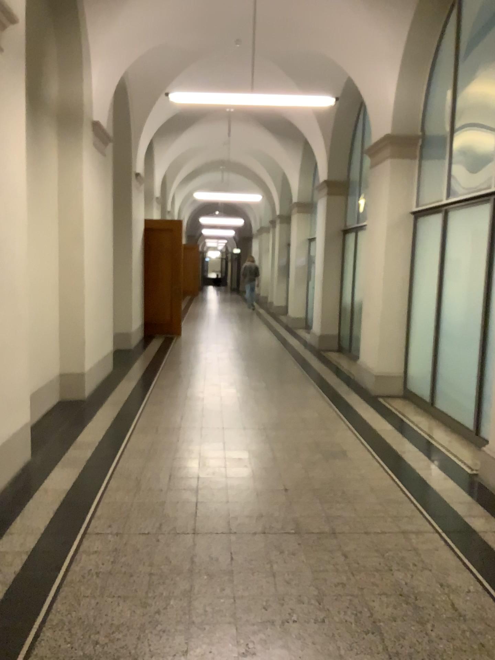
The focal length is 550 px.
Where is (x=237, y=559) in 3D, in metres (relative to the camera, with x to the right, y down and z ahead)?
(-0.06, 1.19, 2.85)

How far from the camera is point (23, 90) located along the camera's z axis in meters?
3.72

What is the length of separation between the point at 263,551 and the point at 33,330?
264 centimetres

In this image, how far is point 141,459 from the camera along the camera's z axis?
422cm

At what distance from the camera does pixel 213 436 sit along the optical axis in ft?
15.8

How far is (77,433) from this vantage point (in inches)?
186

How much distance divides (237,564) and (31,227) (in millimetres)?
3484

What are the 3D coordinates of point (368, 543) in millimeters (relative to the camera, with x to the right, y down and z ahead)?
(661, 1188, 3053)

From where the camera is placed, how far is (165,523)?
322cm

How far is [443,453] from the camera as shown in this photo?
14.9 feet

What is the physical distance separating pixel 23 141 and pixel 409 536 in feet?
11.4

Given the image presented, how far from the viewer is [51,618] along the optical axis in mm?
2344

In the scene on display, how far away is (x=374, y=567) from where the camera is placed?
2822 mm

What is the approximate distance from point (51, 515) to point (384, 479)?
88.2 inches

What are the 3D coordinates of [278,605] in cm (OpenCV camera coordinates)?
(13, 125, 249)

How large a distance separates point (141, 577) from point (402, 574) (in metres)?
1.28

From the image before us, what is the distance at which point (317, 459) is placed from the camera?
4348mm
